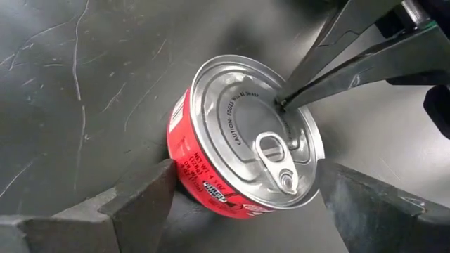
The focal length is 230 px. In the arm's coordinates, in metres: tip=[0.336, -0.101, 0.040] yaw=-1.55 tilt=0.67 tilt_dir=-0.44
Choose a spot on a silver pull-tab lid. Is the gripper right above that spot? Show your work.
Silver pull-tab lid: pixel (245, 140)
Spot straight below the gripper: (248, 168)
Offset right in the image: about 0.000 m
Offset up in the image: about 0.014 m
Image right, in the arm's axes = (cos(yaw), sin(yaw)) = (cos(-1.55), sin(-1.55)) = (0.021, -1.000)
Image up, in the arm's axes = (-sin(yaw), cos(yaw)) = (1.000, 0.021)
Move = offset right * image right + offset up * image up = 0.000 * (0.021, -1.000) + 0.014 * (1.000, 0.021) = (0.014, 0.000) m
Target = tip + move = (0.336, -0.101) + (0.014, 0.000) = (0.350, -0.101) m
Distance to move = sqrt(0.014^2 + 0.000^2) = 0.014 m
Lined up (within 0.02 m)? 0.014 < 0.02, so yes
